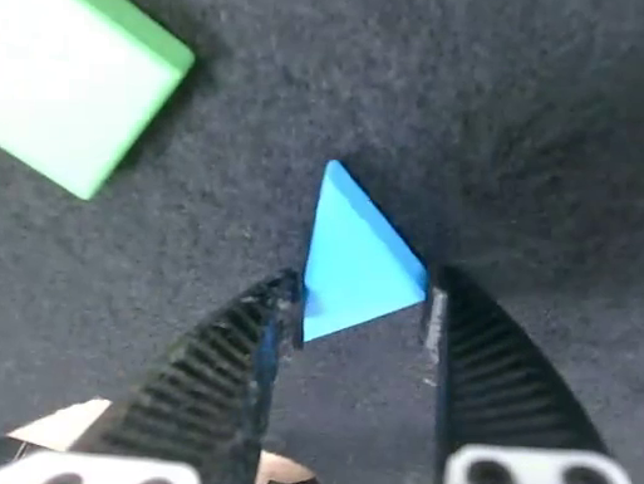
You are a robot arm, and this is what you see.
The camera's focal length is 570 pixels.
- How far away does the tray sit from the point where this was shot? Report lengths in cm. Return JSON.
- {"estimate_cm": null}
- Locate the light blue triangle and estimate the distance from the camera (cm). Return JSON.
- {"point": [358, 259], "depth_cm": 12.5}
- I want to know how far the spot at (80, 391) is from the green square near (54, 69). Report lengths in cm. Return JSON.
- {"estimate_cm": 12.1}
